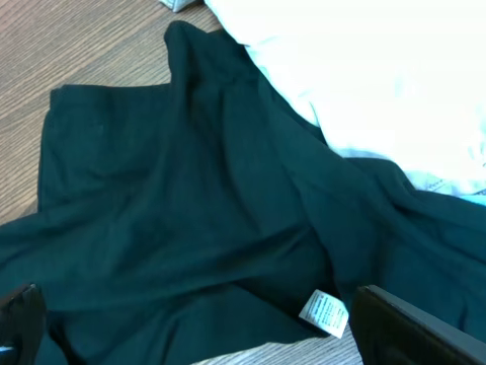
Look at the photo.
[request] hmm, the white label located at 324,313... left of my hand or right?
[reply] My answer: right.
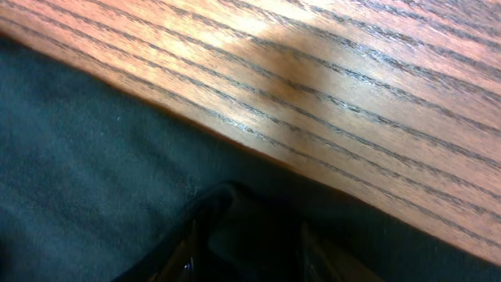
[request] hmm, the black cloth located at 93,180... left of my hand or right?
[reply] My answer: left.
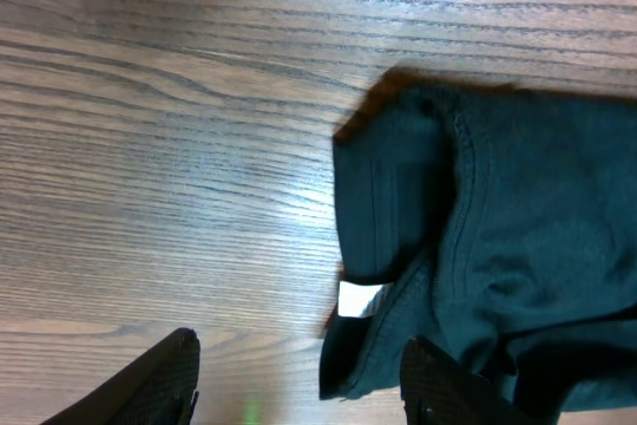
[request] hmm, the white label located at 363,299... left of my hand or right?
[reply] My answer: right.
